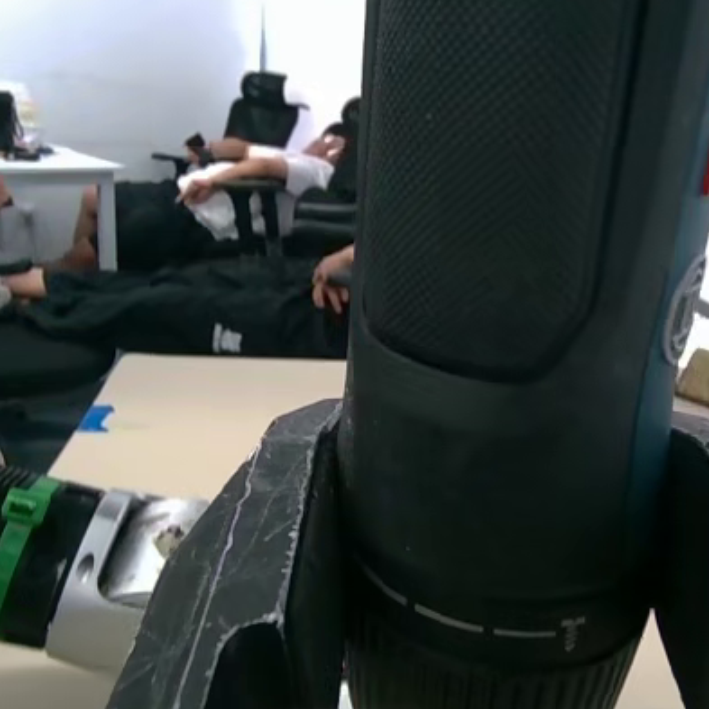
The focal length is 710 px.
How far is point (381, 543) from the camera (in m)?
0.072
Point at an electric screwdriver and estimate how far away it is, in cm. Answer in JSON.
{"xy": [551, 139], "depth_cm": 5.7}
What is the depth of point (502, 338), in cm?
6.2
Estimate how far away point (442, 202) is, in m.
0.060
